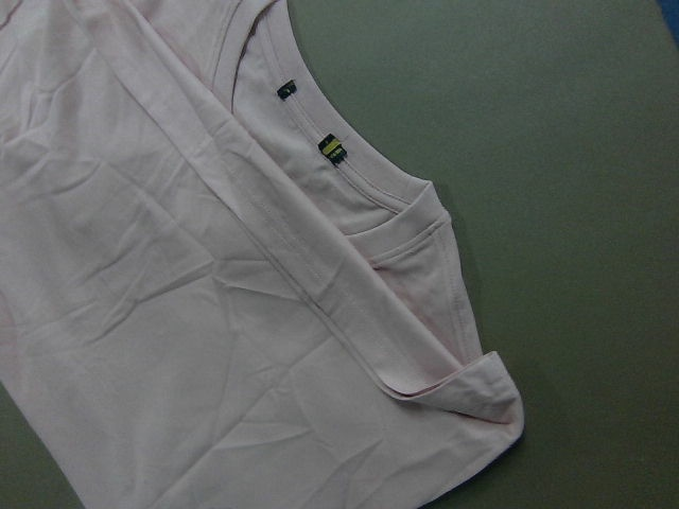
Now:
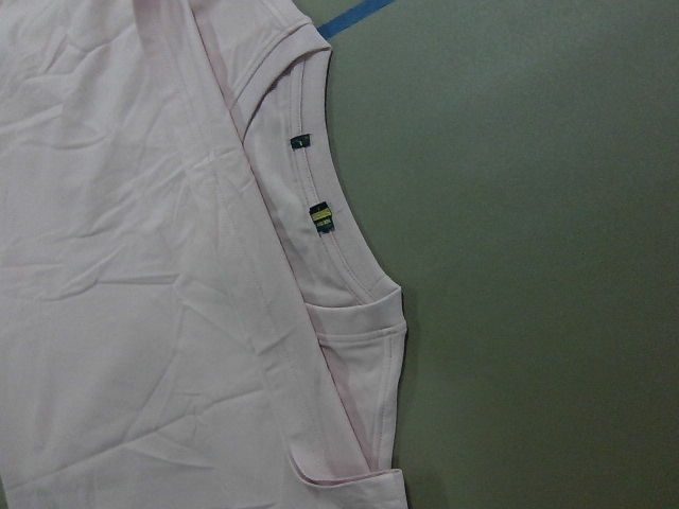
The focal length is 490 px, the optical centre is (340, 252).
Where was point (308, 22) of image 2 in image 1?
out of view
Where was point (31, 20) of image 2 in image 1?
out of view
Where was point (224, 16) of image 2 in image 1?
out of view
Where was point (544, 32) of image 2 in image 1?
out of view
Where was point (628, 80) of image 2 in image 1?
out of view
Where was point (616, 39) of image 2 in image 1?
out of view
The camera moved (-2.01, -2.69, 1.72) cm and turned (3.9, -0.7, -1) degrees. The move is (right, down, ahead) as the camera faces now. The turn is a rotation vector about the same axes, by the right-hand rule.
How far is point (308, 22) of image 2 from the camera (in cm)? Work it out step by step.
Match in image 1: out of view, so can't triangulate
Estimated depth ≈ 30.3 cm
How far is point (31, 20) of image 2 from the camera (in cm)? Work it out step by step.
Match in image 1: out of view, so can't triangulate
Estimated depth ≈ 39.5 cm
